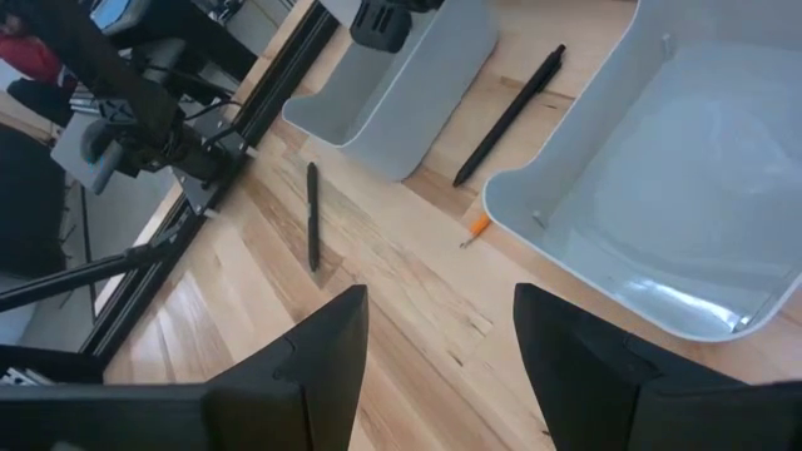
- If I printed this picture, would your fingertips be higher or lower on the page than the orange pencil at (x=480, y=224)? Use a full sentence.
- In the picture, the fingertips appear lower than the orange pencil at (x=480, y=224).
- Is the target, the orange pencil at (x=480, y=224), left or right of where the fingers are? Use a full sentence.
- The side of the gripper that the orange pencil at (x=480, y=224) is on is the right.
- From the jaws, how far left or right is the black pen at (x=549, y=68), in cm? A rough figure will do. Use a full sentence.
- The left/right gap between the gripper fingers and the black pen at (x=549, y=68) measures 11 cm to the right.
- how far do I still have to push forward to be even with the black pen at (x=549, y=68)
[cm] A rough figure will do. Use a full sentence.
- In the gripper's forward direction, the gap from the tips to the black pen at (x=549, y=68) measures 26 cm.
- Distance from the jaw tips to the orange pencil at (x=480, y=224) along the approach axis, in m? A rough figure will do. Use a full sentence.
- Ignoring sideways offset, the orange pencil at (x=480, y=224) is ahead of the fingertips along the gripper's axis by 0.20 m.
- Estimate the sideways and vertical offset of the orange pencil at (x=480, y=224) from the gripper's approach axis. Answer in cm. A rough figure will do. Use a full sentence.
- The sideways and vertical offset from the gripper's axis to the orange pencil at (x=480, y=224) is 5 cm to the right and 5 cm down.
